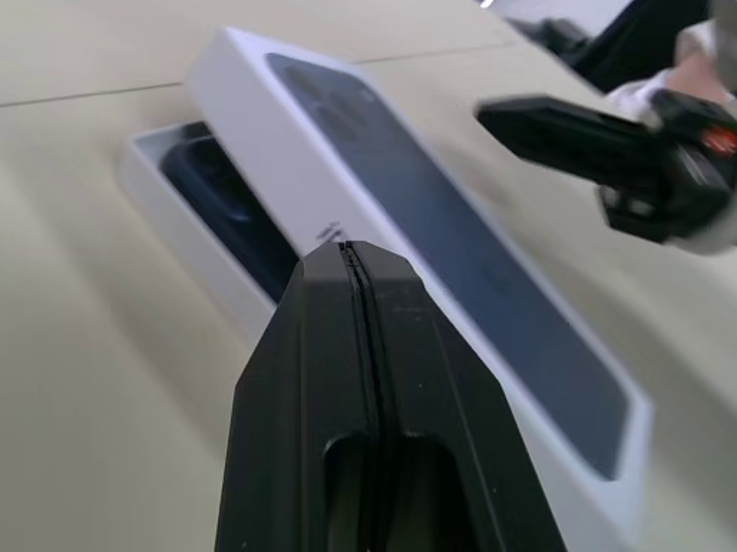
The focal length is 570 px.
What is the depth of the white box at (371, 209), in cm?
14.8
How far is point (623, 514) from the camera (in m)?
0.128
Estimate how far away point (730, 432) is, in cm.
25.6
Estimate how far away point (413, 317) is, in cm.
7.0
